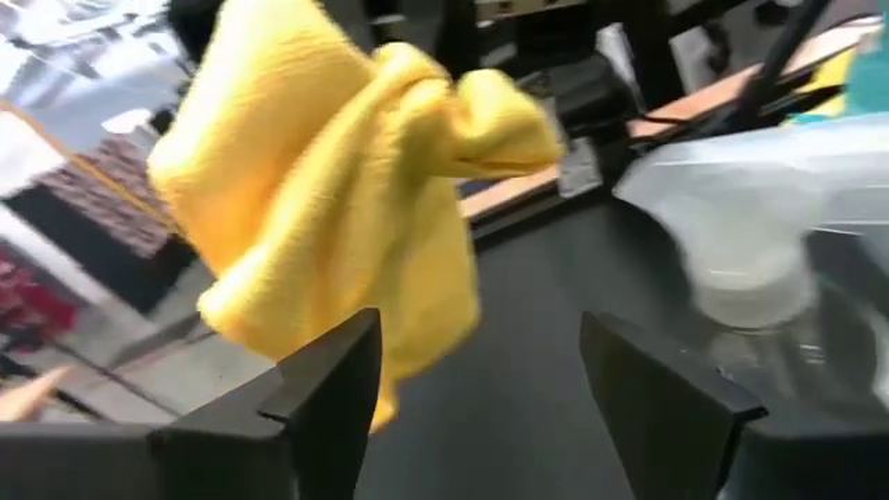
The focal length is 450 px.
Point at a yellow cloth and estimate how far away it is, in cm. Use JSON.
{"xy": [320, 140], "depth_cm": 12.3}
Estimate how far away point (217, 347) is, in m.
3.22
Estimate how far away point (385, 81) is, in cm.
12.5
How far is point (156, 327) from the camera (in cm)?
430.4
